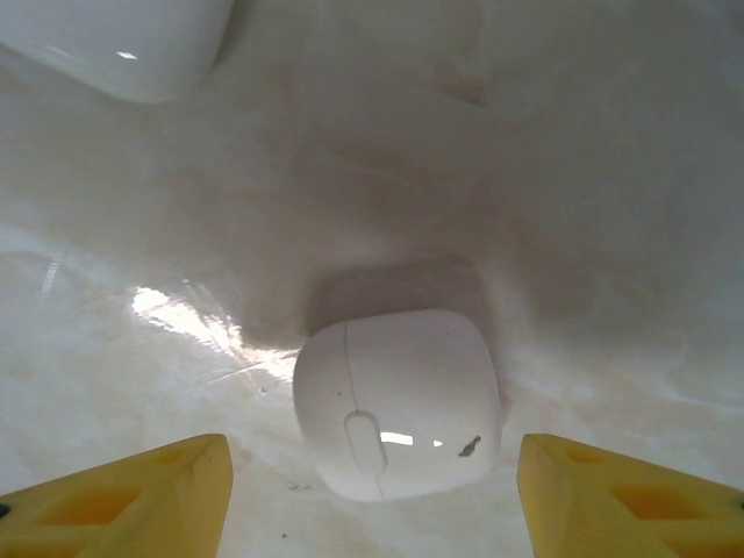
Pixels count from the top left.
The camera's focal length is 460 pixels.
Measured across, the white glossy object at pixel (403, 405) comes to 4 cm.
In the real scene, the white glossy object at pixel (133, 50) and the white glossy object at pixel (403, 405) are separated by 8 cm, point to point.
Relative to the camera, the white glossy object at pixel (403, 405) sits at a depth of 9 cm.
